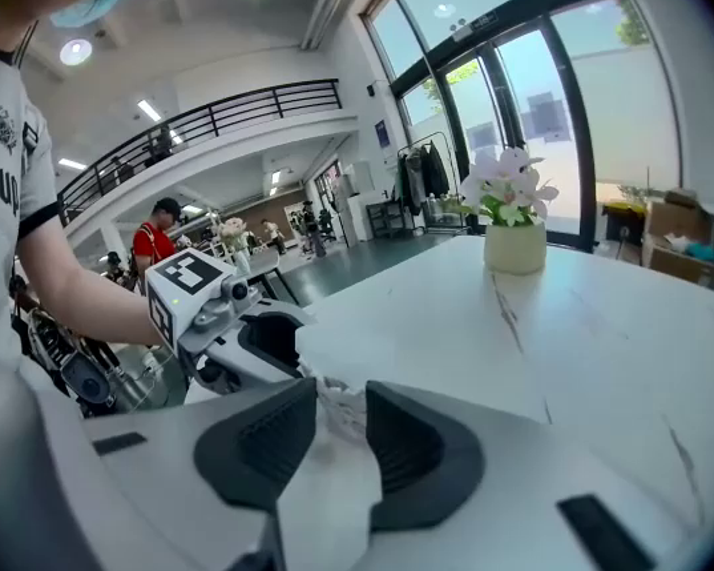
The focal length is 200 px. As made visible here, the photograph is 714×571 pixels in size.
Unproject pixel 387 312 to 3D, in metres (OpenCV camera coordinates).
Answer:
(0.047, 0.041, 0.306)

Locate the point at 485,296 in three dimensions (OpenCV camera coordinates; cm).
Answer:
(18.8, 1.5, 26.7)

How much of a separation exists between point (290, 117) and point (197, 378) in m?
3.984

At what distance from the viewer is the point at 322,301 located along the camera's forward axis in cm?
40.1

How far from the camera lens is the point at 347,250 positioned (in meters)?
3.720

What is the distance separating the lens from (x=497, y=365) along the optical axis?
0.542 feet

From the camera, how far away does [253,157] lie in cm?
312.2

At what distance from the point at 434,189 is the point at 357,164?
1628 mm

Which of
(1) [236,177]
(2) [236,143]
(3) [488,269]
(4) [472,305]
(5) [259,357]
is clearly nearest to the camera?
(5) [259,357]

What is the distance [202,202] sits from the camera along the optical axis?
354.6 cm

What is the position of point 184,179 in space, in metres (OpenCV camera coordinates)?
(-2.815, -1.767, 2.414)

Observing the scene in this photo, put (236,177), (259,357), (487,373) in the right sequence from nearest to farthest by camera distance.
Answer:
1. (259,357)
2. (487,373)
3. (236,177)

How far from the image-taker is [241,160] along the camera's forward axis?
2893mm

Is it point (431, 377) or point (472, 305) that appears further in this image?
point (472, 305)

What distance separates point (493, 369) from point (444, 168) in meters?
3.042

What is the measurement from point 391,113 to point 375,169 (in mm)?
984

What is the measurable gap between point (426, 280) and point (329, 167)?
4.531 m

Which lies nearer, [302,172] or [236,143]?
[236,143]

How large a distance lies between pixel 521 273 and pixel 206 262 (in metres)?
0.432

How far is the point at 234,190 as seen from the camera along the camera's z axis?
3.725 m

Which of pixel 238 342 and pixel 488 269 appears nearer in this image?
pixel 238 342

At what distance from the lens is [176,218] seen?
1.054m

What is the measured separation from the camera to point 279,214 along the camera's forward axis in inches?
165.11
